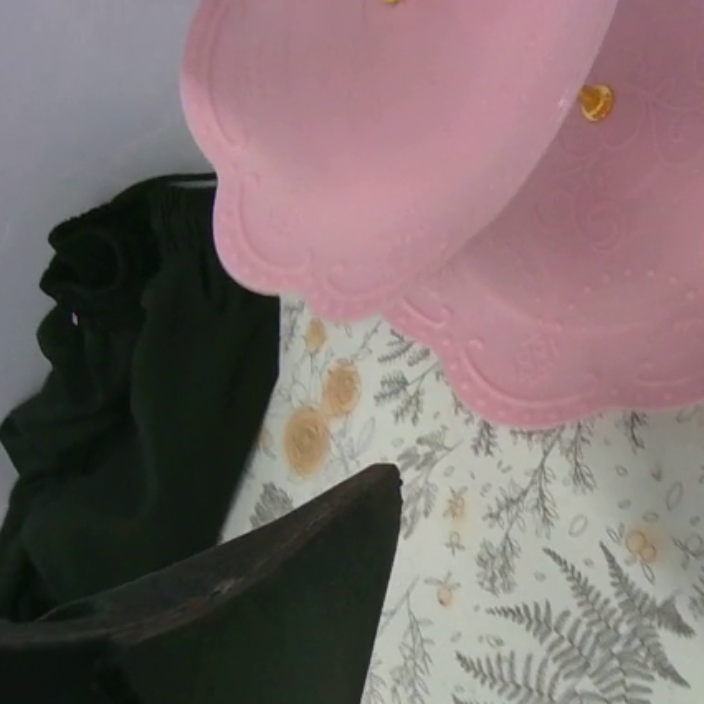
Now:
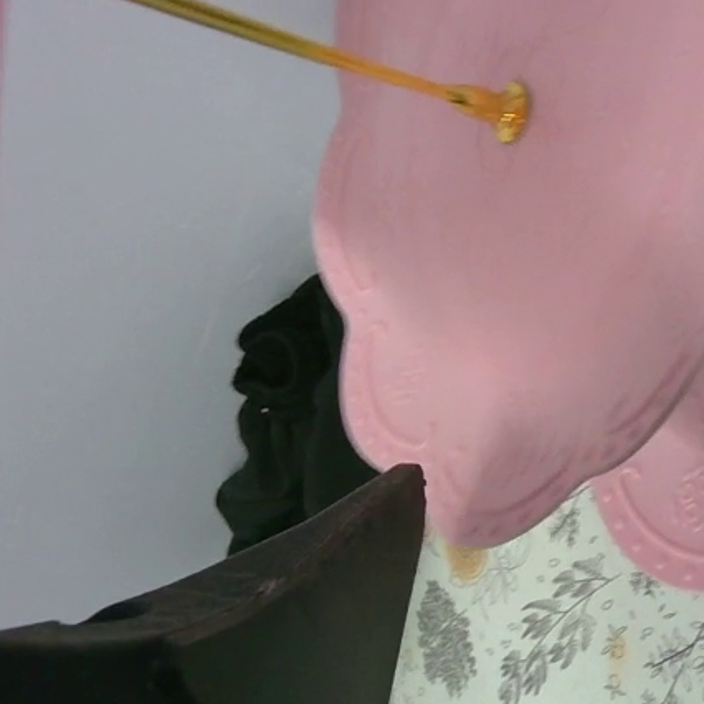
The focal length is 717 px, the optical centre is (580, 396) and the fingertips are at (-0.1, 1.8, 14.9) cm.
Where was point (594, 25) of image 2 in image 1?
out of view
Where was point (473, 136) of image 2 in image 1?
out of view
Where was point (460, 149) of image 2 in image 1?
[343, 9]
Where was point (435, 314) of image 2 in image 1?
[311, 165]
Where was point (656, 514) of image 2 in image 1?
[498, 375]
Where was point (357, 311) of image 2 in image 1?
[228, 165]
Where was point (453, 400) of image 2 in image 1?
[334, 227]
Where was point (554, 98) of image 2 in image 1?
out of view
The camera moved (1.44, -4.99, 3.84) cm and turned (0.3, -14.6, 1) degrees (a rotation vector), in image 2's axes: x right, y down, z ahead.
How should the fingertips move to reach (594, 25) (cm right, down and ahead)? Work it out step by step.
Match in image 1: out of view, so can't triangulate
Estimated depth ≈ 14.8 cm
Right of the camera = (x − centre x) × depth / focal length = (594 − 580) × 14.8 / 717 = 0.3 cm
Down from the camera = (y − centre y) × depth / focal length = (25 − 396) × 14.8 / 717 = -7.7 cm
Offset = (right, down, depth) − fingertips = (0.3, -7.7, 14.8) − (-0.1, 1.8, 14.9) = (0.4, -9.5, -0.1) cm
Between the fingers? no
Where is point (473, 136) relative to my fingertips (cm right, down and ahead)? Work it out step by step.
Match in image 1: out of view, so can't triangulate
Estimated depth ≈ 18.5 cm
Right of the camera = (x − centre x) × depth / focal length = (473 − 580) × 18.5 / 717 = -2.8 cm
Down from the camera = (y − centre y) × depth / focal length = (136 − 396) × 18.5 / 717 = -6.7 cm
Offset = (right, down, depth) − fingertips = (-2.8, -6.7, 18.5) − (-0.1, 1.8, 14.9) = (-2.7, -8.5, 3.6) cm
Between the fingers? no
